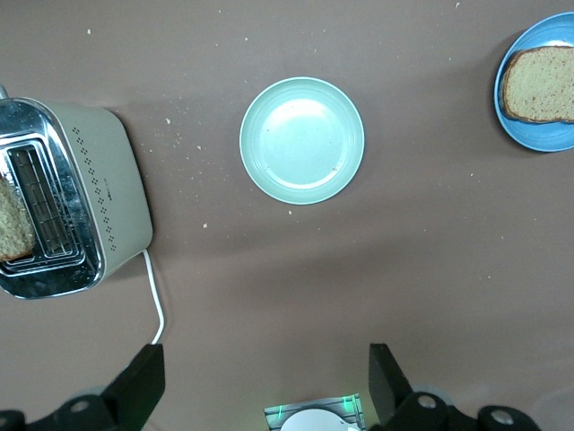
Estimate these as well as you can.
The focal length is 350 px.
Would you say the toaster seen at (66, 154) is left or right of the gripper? left
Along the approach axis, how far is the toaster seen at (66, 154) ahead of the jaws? ~25.8 centimeters
